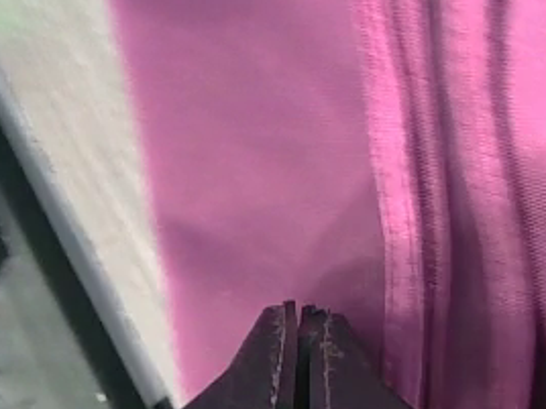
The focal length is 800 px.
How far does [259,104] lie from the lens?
0.151 meters

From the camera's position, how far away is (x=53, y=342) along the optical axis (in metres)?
0.286

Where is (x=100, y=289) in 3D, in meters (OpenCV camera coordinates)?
(-0.057, 0.029, 0.271)

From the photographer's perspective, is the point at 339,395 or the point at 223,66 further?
the point at 223,66

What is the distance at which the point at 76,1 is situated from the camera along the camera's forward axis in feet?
0.698

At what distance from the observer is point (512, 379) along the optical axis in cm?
12.5

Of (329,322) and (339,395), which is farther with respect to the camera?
(329,322)

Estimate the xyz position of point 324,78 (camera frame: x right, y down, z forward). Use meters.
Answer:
(0.009, -0.022, 0.141)

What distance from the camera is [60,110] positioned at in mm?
237

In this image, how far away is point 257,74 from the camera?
150mm

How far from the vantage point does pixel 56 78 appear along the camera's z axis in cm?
23.4

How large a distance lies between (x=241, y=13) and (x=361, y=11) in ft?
0.095

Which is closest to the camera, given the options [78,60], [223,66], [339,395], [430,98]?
[339,395]

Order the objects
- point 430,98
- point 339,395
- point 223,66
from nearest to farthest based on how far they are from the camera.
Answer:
1. point 339,395
2. point 430,98
3. point 223,66

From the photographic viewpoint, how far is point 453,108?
0.124 metres

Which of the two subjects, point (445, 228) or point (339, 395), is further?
point (445, 228)

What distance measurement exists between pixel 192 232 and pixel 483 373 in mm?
67

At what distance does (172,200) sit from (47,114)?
3.63 inches

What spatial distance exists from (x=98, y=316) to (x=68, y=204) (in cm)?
4.7

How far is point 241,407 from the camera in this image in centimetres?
9.4

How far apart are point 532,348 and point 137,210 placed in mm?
126

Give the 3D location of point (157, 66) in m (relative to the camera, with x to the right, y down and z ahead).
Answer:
(-0.023, -0.028, 0.163)

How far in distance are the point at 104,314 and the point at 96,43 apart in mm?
101
